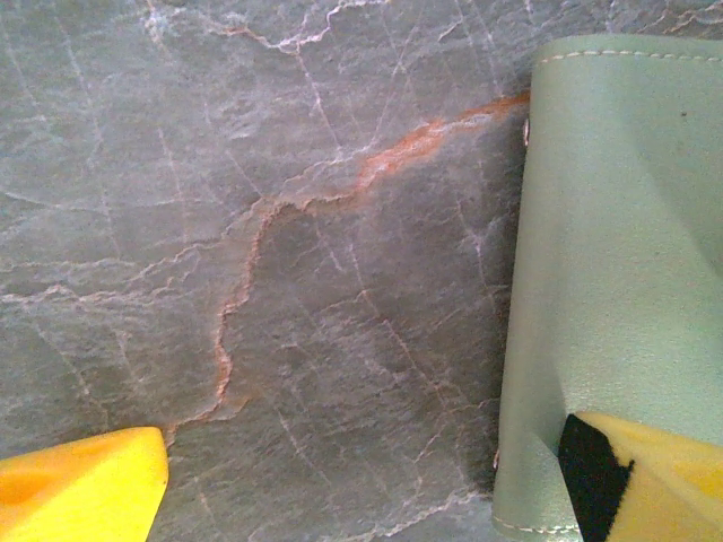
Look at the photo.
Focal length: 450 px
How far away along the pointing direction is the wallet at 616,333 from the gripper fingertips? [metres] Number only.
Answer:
0.008
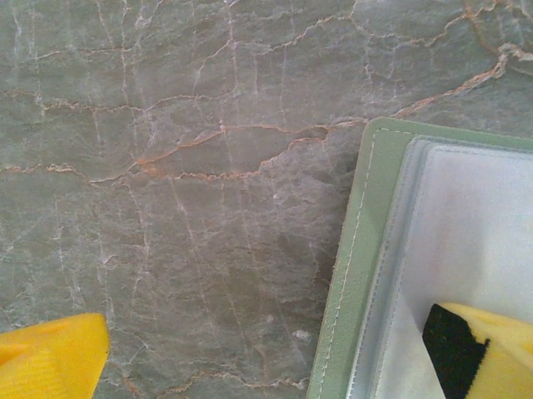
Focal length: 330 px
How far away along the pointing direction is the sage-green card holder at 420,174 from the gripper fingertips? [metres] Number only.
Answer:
0.019
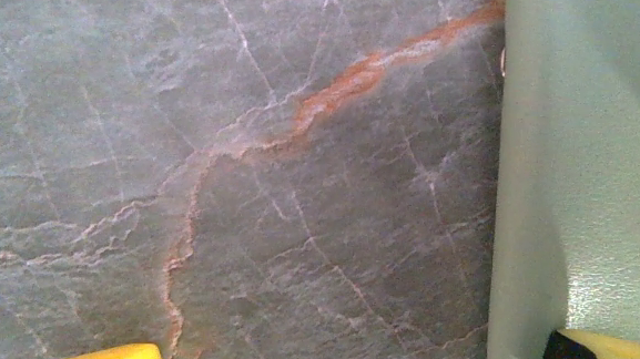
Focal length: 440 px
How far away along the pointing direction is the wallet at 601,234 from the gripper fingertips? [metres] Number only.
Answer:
0.006
